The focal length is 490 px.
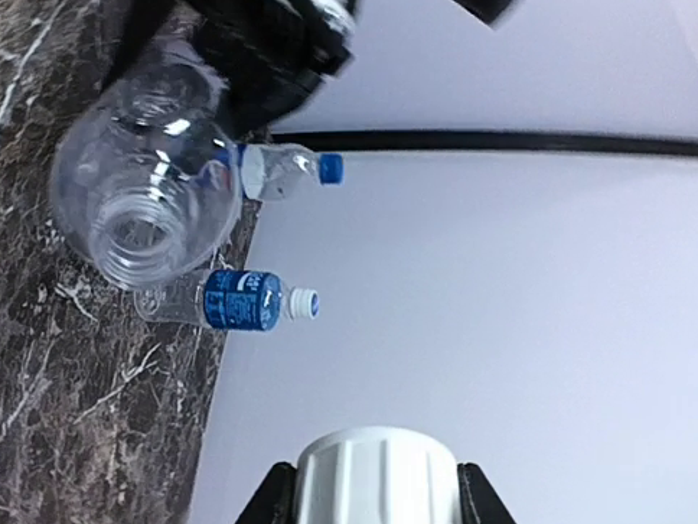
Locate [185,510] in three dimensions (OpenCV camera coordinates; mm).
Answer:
(-233, 350, 615)

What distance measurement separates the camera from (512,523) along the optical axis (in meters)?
0.070

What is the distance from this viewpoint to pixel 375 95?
0.852 m

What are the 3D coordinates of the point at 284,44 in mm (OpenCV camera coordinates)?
(-19, -61, 129)

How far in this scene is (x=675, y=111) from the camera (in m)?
0.747

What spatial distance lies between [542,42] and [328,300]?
541 millimetres

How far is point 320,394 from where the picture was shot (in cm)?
71.9

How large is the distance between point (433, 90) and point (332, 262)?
1.134 feet

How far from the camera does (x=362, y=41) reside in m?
0.742

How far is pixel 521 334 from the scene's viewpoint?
2.331 feet

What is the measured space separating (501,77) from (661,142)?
36.6 centimetres

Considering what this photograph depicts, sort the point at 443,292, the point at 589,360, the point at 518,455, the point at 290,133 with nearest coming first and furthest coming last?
the point at 518,455
the point at 589,360
the point at 443,292
the point at 290,133

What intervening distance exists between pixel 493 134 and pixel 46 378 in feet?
2.669

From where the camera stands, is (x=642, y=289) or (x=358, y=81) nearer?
(x=642, y=289)

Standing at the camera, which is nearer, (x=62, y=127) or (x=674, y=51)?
(x=62, y=127)

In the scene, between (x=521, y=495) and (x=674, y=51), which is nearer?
(x=521, y=495)

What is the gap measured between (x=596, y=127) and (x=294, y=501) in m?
0.930

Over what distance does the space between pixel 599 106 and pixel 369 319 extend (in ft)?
1.821

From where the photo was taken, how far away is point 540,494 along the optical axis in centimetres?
59.1

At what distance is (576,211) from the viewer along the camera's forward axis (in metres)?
0.797

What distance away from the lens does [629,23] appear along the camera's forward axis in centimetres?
61.5

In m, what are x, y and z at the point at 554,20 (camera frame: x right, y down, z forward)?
(0.311, -0.365, 0.645)

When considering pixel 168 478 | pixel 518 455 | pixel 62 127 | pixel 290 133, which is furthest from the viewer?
pixel 290 133
